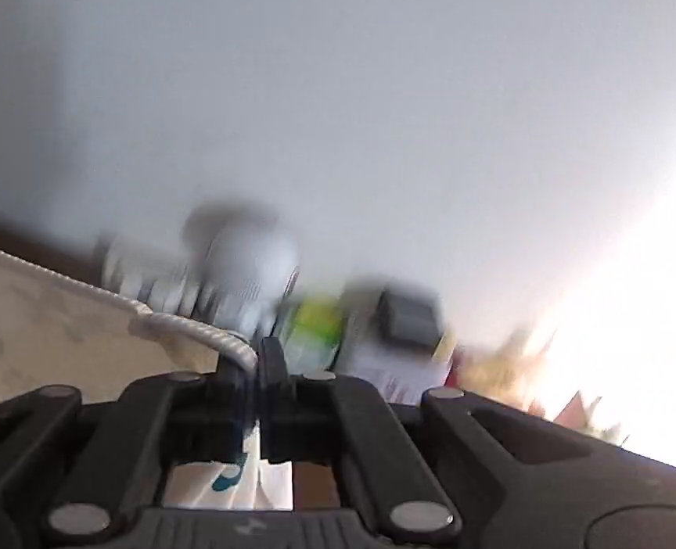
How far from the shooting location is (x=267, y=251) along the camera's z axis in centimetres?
56.3

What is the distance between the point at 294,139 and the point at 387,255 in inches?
5.48

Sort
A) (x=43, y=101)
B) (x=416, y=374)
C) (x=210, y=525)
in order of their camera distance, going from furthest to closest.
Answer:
(x=416, y=374), (x=43, y=101), (x=210, y=525)

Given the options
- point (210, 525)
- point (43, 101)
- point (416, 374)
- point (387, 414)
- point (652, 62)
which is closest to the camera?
point (210, 525)

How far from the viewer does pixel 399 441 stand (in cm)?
7.8

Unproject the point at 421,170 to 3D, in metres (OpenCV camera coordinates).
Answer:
(0.075, -0.090, 0.508)

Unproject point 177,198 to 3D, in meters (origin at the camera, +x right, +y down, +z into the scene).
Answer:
(-0.156, -0.073, 0.547)

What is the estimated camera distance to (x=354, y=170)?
51.5 cm

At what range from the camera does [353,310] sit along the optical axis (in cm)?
58.3

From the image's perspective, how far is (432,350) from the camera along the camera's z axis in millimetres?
582

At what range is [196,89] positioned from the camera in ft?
1.626

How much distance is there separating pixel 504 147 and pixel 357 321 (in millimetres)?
223

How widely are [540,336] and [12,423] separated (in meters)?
0.561

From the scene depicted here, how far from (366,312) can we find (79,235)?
1.029 ft

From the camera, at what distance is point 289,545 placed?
57mm

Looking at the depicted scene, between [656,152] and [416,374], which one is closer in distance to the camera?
[656,152]

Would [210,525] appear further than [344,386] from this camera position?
No

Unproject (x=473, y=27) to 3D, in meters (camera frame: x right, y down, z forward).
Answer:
(0.117, -0.199, 0.441)

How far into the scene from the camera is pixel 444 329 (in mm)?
582

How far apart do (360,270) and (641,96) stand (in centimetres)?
31.1

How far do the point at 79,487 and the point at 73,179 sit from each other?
55.8cm

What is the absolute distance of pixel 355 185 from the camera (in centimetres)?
52.2

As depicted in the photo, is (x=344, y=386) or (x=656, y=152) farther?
(x=656, y=152)
